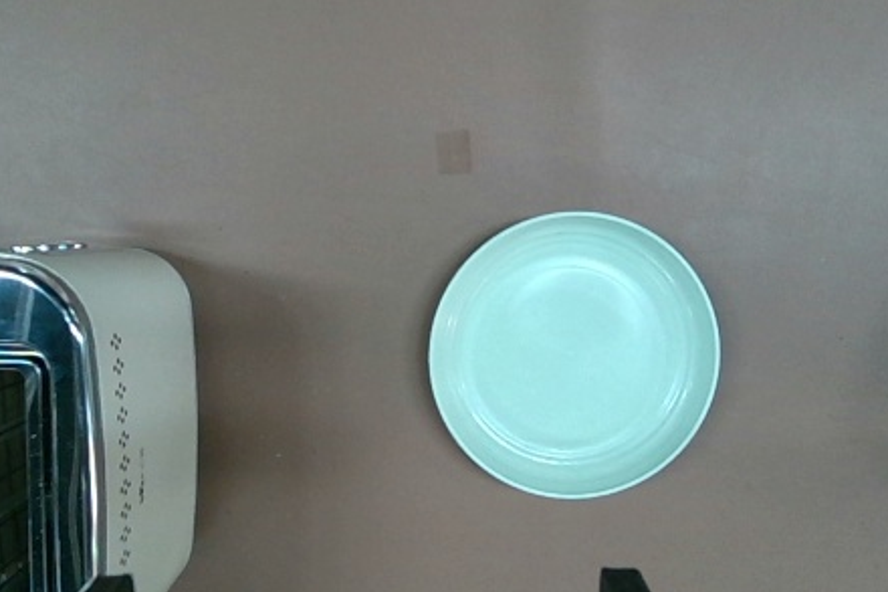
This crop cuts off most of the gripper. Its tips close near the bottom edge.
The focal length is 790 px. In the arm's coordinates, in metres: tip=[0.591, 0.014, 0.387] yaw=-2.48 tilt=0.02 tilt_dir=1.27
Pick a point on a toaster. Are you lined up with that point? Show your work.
Toaster: at (49, 354)
Going straight down, the gripper lands at: (419, 324)
Gap right in the image ≈ -0.174 m
Gap up in the image ≈ 0.014 m, after correcting for the viewing angle (in raw pixels, the point is below the landing spot)
Image right, in the arm's axes = (cos(yaw), sin(yaw)) = (cos(-2.48), sin(-2.48)) = (-0.789, -0.614)
Image up, in the arm's axes = (-sin(yaw), cos(yaw)) = (0.614, -0.789)
Move = gap right × image right + gap up × image up = -0.174 × (-0.789, -0.614) + 0.014 × (0.614, -0.789) = (0.146, 0.096) m
New position = tip + move = (0.591, 0.014) + (0.146, 0.096) = (0.737, 0.110) m
Length of the move = √(0.146² + 0.096²) = 0.175 m
Lined up (within 0.02 m)? 0.175 ≥ 0.02, so no
